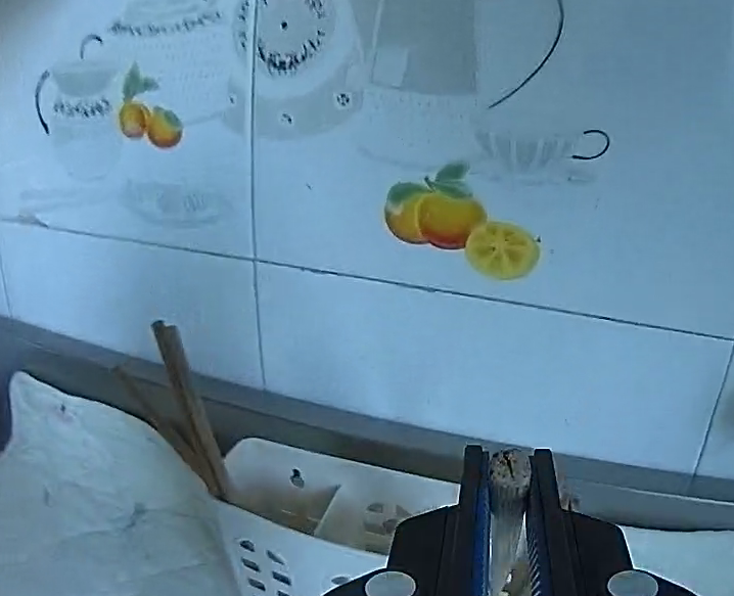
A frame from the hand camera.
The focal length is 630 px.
- Please identify which of the spot at (386, 339) and the spot at (387, 55) is nearest the camera.
Options: the spot at (386, 339) | the spot at (387, 55)
- the spot at (387, 55)
- Let me check the distance from the spot at (387, 55) to the spot at (134, 404).
Options: 181 mm | 360 mm | 718 mm
- 360 mm
- Need to know the nearer one: the spot at (603, 230) or the spot at (134, 404).
Options: the spot at (603, 230) | the spot at (134, 404)
- the spot at (603, 230)
- Is it the case that the spot at (209, 375) lies farther from the camera than the spot at (593, 157)?
Options: No | Yes
- Yes
- What's the camera's distance to the spot at (677, 360)?
Options: 646 mm | 1154 mm | 362 mm | 2059 mm
- 362 mm
